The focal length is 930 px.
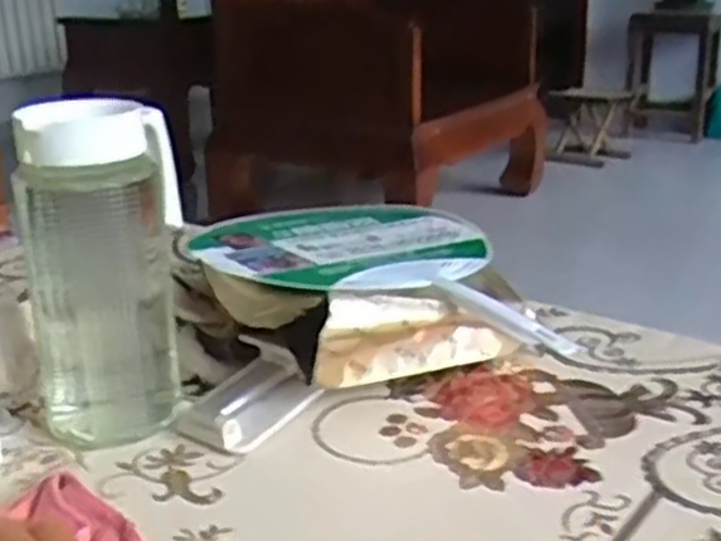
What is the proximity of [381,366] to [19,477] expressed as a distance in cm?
22.9

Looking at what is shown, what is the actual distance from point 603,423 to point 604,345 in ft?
0.406

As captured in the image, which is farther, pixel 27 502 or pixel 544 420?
pixel 544 420

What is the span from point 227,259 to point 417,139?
172.9 centimetres

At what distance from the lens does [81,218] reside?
1.787ft

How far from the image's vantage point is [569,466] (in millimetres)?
553

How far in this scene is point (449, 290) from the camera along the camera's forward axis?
598mm

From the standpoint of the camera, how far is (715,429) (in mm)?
593

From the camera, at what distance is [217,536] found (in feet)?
1.603

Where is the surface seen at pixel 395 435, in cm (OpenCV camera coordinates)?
(2.2, 10.5, 59.0)

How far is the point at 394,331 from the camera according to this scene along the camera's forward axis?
0.572 metres

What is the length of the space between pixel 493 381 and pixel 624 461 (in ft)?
0.407

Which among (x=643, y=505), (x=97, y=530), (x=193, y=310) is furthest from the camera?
(x=193, y=310)

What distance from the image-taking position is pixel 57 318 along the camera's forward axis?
0.566m

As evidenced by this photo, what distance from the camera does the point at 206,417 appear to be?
56.8cm

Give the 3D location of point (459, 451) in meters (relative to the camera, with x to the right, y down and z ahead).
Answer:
(0.061, 0.112, 0.574)

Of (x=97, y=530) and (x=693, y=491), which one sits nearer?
(x=97, y=530)

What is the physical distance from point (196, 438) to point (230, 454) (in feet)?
0.086

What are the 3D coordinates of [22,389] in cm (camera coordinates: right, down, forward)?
(-22.1, 7.8, 60.3)

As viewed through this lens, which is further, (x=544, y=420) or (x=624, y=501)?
(x=544, y=420)

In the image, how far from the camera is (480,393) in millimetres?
637

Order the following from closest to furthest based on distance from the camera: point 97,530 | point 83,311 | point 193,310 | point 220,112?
1. point 97,530
2. point 83,311
3. point 193,310
4. point 220,112

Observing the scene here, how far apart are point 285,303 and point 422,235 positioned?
16.6cm
